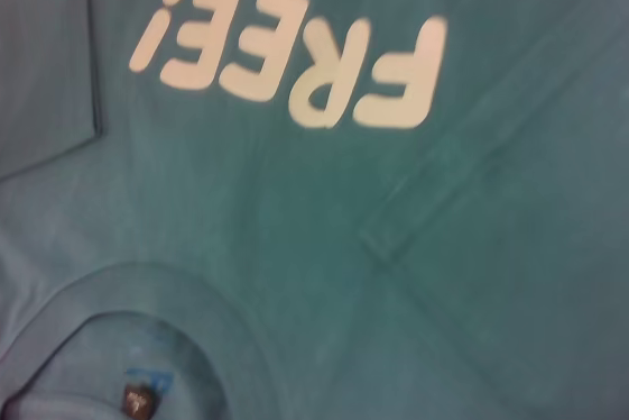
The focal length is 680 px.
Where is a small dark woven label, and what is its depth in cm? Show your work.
Pixel: (137, 403)
Opposite edges: (131, 417), (147, 384)
Span in pixels = √((147 - 131)² + (417 - 384)²) = 37 px
Physical span ≈ 1.7 cm
Depth = focal length · physical span / span in pixels = 680 · 1.7 / 37 = 31.2 cm
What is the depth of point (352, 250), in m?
0.286
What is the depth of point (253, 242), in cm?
30.9
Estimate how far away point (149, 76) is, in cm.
36.3
